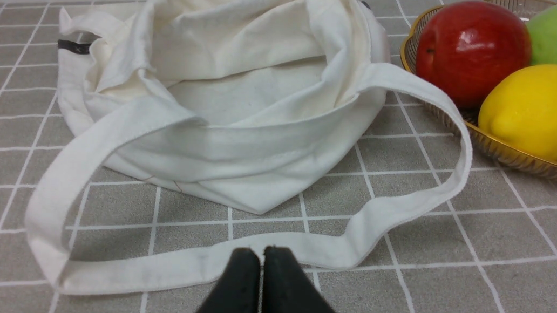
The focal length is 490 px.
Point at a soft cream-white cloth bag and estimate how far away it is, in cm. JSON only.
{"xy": [221, 96], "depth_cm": 40.6}
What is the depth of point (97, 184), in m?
0.332
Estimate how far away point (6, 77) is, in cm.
43.1
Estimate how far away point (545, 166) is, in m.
0.304
